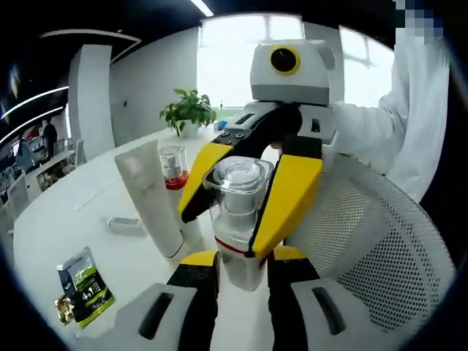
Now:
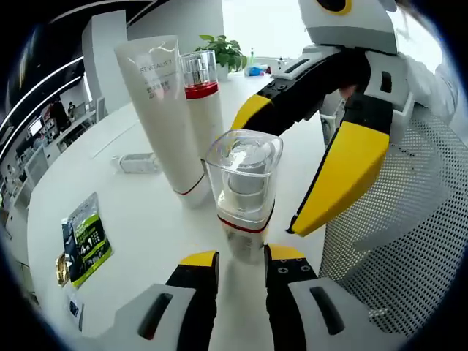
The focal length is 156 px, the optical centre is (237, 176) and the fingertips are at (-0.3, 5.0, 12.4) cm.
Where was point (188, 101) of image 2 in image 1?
[167, 189]
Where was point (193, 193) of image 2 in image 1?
[177, 257]
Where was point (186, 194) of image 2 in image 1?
[172, 258]
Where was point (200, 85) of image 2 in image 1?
[176, 179]
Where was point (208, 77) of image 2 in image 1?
[181, 171]
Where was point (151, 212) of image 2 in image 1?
[143, 270]
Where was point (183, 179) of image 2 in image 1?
[168, 244]
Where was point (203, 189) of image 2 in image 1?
[184, 254]
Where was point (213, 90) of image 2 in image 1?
[186, 181]
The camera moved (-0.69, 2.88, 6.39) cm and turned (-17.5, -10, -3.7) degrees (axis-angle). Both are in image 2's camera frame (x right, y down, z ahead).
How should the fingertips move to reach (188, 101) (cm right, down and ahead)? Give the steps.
Same point in image 1: (167, 189)
Lens distortion: too large to triangulate
Estimated depth ≈ 13.0 cm
Right of the camera ≈ -4.7 cm
Down from the camera ≈ -7.1 cm
Offset = (right, down, depth) − fingertips = (-4.7, -7.1, 13.0) − (-0.3, 5.0, 12.4) = (-4.4, -12.1, 0.6) cm
Between the fingers? no
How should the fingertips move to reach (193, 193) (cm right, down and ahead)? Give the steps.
Same point in image 1: (177, 257)
Lens distortion: too large to triangulate
Estimated depth ≈ 16.8 cm
Right of the camera ≈ -4.9 cm
Down from the camera ≈ 1.9 cm
Offset = (right, down, depth) − fingertips = (-4.9, 1.9, 16.8) − (-0.3, 5.0, 12.4) = (-4.6, -3.1, 4.4) cm
Between the fingers? no
